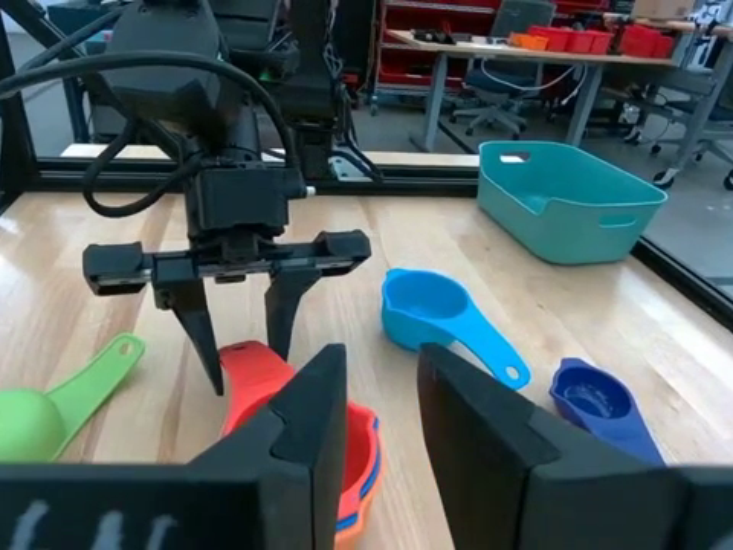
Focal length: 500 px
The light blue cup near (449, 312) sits 302 millimeters from the gripper's fingertips.
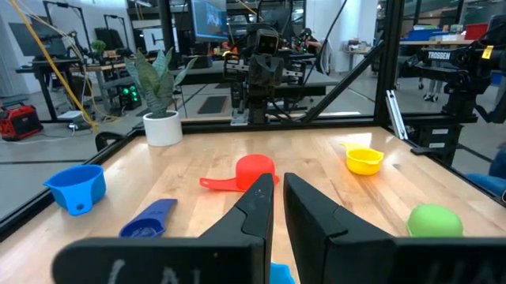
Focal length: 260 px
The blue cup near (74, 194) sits 418 millimeters from the gripper's fingertips.
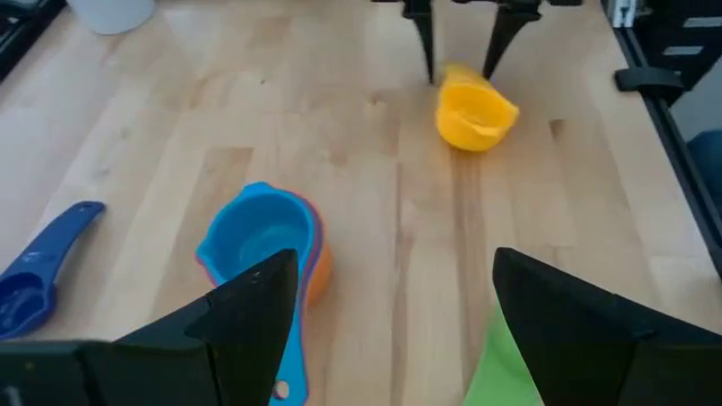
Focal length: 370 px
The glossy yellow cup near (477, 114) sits 265 millimeters from the gripper's fingertips.
